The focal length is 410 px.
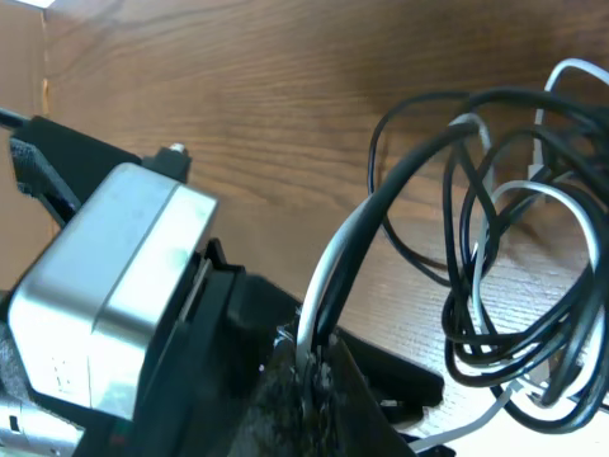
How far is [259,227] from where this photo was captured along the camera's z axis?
40.1 centimetres

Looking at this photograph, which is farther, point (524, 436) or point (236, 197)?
point (236, 197)

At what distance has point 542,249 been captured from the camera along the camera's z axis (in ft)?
0.77

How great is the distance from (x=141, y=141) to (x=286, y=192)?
290 millimetres

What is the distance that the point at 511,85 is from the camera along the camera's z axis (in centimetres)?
23.8

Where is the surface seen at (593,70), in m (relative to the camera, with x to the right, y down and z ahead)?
(0.149, -0.081, 0.210)

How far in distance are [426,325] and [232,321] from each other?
0.625 ft

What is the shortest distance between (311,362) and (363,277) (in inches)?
9.58

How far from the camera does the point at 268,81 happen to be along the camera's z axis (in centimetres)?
37.8

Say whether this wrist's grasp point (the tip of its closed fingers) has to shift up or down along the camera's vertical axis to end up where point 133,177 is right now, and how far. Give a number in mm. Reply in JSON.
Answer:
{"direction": "up", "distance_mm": 45}

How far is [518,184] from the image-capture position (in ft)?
0.75

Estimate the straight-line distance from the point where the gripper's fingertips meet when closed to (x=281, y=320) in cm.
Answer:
4.3

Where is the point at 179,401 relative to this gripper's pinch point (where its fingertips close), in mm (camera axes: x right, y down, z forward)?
(-33, 13, 16)

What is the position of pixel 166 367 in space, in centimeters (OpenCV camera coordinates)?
(-4.0, 4.0, 11.8)

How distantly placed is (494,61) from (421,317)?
0.17m

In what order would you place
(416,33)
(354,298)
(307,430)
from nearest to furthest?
(307,430), (416,33), (354,298)

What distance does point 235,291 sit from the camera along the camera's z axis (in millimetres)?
140

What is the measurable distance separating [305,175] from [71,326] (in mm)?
291

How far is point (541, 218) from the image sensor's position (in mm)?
233

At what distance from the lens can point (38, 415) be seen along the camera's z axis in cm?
13.3

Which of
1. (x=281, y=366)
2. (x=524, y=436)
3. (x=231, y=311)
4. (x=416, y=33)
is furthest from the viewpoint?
(x=416, y=33)

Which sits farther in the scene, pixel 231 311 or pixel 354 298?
pixel 354 298

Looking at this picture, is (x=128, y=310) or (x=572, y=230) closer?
(x=128, y=310)

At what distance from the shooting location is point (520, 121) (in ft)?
0.78

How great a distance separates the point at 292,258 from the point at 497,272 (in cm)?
17.8

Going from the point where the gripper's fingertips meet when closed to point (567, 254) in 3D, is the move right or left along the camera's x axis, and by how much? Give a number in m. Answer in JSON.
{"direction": "right", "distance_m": 0.146}

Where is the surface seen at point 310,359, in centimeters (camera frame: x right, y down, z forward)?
(0.1, 2.7, 8.4)
